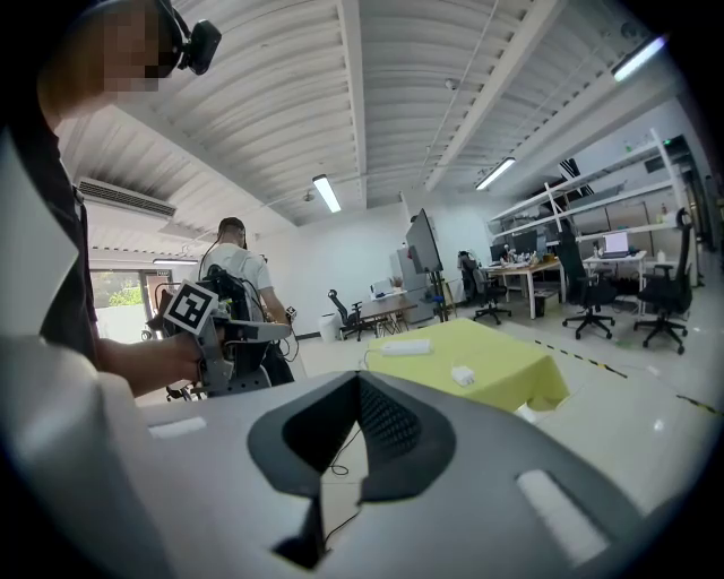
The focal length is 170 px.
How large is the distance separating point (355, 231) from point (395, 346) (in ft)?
11.389

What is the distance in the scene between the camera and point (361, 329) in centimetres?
347.3

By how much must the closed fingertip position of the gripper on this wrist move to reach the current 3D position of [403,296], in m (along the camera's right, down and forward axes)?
(0.620, 0.074, 2.282)

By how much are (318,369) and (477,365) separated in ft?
7.662

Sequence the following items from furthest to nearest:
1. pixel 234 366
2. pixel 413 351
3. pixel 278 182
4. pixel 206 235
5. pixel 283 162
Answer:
pixel 206 235 → pixel 278 182 → pixel 283 162 → pixel 413 351 → pixel 234 366

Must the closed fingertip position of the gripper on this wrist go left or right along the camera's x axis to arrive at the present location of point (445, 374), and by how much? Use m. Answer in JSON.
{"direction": "right", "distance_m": 0.285}

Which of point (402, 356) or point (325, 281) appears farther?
point (325, 281)

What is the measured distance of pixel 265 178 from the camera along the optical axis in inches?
81.58

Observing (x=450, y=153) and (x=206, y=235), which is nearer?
(x=450, y=153)

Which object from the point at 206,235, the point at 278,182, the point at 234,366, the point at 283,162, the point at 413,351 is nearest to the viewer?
the point at 234,366

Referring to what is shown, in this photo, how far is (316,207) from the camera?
352.1cm

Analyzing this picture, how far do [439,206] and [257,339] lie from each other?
4380mm

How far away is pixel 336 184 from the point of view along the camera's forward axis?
9.284ft

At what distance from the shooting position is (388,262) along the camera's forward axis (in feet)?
12.451

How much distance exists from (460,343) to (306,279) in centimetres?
373.1

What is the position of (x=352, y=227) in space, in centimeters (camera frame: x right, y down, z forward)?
(-18.3, -139.5, 382.8)

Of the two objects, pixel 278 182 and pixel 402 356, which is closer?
pixel 402 356

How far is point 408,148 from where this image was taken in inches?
85.52

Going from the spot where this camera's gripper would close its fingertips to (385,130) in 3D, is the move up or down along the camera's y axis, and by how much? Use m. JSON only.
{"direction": "up", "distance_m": 2.093}

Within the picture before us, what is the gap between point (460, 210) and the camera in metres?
3.584

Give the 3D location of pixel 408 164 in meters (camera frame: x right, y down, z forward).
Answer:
(0.874, -2.221, 2.617)

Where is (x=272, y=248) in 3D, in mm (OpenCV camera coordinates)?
(-2218, -1002, 3963)

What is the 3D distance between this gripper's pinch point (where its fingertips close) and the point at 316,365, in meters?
2.746

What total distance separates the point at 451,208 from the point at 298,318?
457.7 cm

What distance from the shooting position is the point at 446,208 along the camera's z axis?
11.735 feet

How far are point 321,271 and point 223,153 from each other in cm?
292.1

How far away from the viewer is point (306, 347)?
3391mm
